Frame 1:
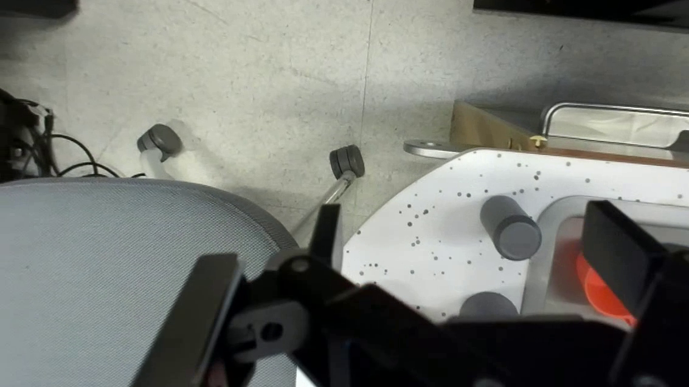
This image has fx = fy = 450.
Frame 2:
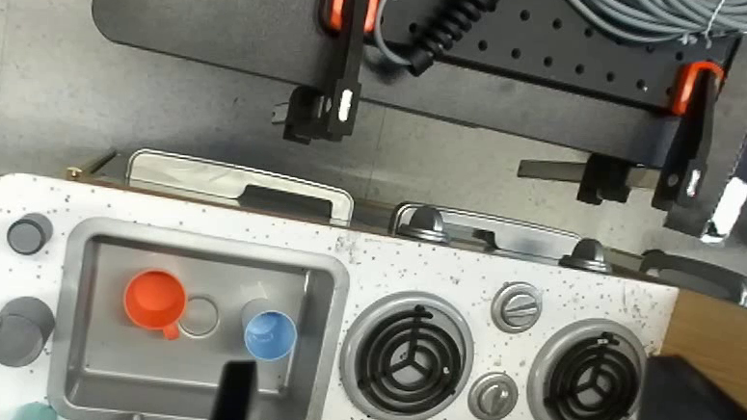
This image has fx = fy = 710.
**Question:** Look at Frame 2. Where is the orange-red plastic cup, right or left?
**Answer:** left

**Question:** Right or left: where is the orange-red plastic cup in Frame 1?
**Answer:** right

